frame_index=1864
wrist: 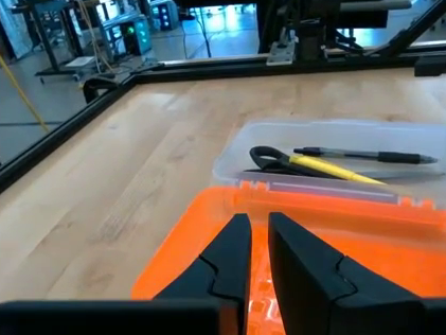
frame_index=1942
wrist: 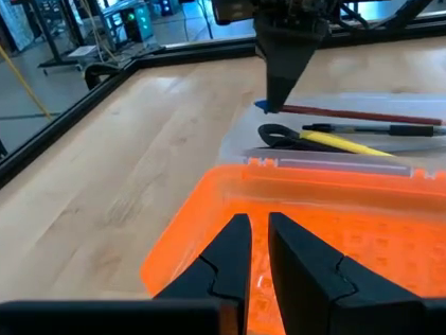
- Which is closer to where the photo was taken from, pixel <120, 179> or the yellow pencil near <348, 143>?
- the yellow pencil near <348, 143>
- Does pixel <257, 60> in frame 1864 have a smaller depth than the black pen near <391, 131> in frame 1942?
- no
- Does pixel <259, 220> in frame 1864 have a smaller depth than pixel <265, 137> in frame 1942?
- yes
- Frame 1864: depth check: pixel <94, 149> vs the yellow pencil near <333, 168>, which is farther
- pixel <94, 149>
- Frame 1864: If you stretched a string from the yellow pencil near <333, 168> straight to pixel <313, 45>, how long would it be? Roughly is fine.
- approx. 15 inches
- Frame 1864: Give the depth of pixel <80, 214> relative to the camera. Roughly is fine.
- approx. 14 inches
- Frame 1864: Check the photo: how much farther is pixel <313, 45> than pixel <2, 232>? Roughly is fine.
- approx. 11 inches
